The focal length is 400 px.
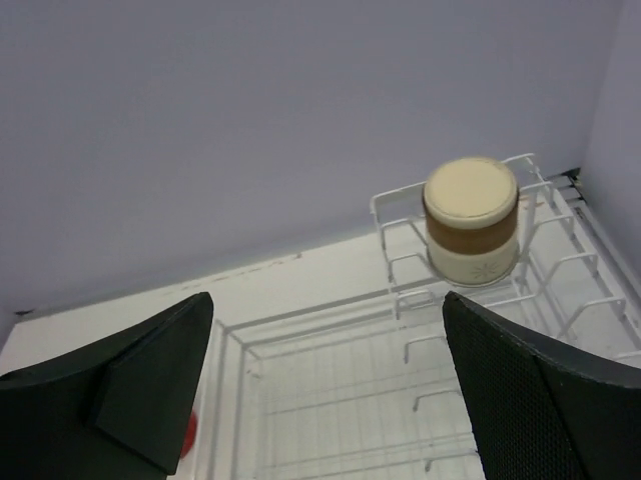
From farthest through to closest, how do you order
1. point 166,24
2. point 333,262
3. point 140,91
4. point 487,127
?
point 333,262
point 487,127
point 140,91
point 166,24

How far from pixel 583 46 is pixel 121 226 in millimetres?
742

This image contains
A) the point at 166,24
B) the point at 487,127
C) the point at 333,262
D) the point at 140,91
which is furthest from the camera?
the point at 333,262

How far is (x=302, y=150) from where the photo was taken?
58.5cm

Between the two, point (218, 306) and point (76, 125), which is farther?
point (218, 306)

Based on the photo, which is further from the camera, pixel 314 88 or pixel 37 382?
pixel 314 88

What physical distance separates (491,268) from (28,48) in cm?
55.1

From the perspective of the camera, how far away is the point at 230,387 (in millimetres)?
592

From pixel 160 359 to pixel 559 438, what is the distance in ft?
0.307

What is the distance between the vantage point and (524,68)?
0.507m

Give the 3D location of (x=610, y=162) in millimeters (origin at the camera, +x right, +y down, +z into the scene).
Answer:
(410, -122, 566)

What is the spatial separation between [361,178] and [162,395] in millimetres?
557

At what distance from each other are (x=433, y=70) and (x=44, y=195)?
2.015 feet

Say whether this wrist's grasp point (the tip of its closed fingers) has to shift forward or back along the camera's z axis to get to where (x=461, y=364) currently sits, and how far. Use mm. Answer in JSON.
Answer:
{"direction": "back", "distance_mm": 21}

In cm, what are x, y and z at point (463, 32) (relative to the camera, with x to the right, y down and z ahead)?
(16.1, -25.6, 46.7)

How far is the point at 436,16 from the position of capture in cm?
45.2

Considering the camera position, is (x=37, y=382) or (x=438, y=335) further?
(x=438, y=335)

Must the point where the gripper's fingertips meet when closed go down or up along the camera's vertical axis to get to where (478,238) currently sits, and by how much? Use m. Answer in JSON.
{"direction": "up", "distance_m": 0.023}

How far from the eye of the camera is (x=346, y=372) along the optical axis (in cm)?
55.3

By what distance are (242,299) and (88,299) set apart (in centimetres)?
38.1

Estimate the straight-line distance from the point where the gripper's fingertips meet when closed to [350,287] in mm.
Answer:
491

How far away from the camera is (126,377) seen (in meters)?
0.087

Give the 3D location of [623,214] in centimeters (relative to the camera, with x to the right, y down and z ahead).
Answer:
(42.5, -4.6, 56.1)

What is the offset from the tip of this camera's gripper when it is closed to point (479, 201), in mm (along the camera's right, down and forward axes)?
(106, -49, 122)

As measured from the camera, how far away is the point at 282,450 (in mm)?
513

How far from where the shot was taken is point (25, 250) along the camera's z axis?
716 mm

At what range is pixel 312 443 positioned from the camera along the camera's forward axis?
507mm
